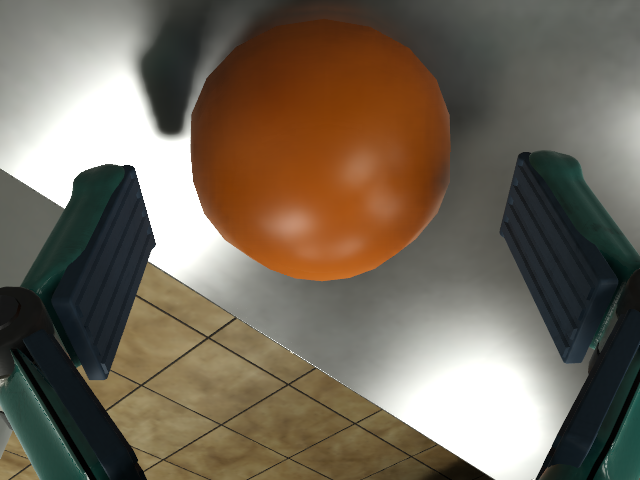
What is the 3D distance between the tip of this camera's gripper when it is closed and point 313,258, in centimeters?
1.4

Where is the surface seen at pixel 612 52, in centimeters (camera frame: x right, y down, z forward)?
(7.5, -4.8, 14.2)

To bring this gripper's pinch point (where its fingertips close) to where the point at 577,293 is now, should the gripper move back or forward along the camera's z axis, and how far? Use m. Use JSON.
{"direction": "back", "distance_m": 0.031}

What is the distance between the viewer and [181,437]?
71.35 inches

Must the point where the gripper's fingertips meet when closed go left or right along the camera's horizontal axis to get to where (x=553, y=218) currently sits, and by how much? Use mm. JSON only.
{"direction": "right", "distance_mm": 46}

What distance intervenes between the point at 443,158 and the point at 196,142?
6.2 cm

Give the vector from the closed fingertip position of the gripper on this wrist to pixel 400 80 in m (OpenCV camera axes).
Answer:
(0.017, -0.028, -0.008)

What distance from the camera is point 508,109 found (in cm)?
15.2

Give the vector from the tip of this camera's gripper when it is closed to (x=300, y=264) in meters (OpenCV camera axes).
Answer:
(-0.007, 0.015, 0.006)

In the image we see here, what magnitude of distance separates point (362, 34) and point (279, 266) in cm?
6.1

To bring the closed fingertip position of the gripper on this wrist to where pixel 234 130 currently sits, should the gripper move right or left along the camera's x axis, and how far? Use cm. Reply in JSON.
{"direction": "left", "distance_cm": 2.2}

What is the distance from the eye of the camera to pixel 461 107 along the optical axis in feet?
0.496

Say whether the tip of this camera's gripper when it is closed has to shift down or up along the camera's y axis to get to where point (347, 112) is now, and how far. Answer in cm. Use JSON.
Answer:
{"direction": "up", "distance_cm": 1.9}

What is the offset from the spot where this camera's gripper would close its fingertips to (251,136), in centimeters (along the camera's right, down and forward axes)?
(-1.7, -1.5, -1.1)

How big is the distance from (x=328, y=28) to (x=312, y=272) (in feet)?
0.200

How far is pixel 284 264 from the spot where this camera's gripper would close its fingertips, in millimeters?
20

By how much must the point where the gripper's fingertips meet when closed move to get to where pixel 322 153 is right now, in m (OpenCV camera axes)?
(-0.001, -0.010, -0.014)

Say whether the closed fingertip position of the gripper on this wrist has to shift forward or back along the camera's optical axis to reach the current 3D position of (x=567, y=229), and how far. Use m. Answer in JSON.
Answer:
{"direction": "back", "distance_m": 0.028}

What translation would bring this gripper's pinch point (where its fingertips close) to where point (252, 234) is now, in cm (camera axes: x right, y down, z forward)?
(-1.9, 0.7, 0.1)

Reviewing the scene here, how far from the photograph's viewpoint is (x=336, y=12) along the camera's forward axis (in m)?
0.134
